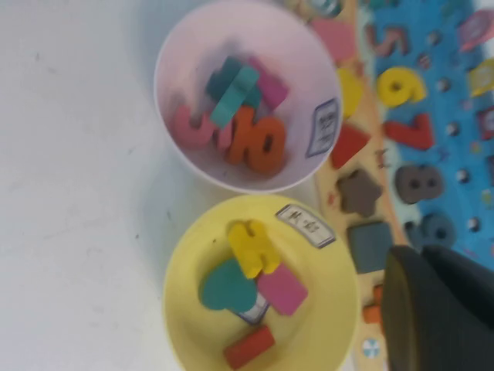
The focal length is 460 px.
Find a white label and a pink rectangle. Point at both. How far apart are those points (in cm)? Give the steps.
White label: at (305, 224), depth ≈ 30.0 cm
Pink rectangle: at (283, 288), depth ≈ 30.9 cm
Difference in the image plane ≈ 4.5 cm
Depth difference = 30.9 − 30.0 = 0.9 cm
Total distance = √(difference in the image plane² + depth difference²) = √(4.5² + 0.9²) = 4.6 cm
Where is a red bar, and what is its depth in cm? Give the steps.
Position in the image: (248, 348)
Edge pixels: (243, 337), (255, 357)
Span in pixels = √((255 − 243)² + (357 − 337)²) = 23 px
True span ≈ 1.4 cm
Depth = focal length × true span / span in pixels = 460 × 1.4 / 23 = 28.0 cm
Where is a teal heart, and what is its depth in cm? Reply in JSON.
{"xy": [225, 287], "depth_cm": 29.6}
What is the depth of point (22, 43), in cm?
29.9
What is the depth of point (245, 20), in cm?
31.0
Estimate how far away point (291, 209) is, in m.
0.29
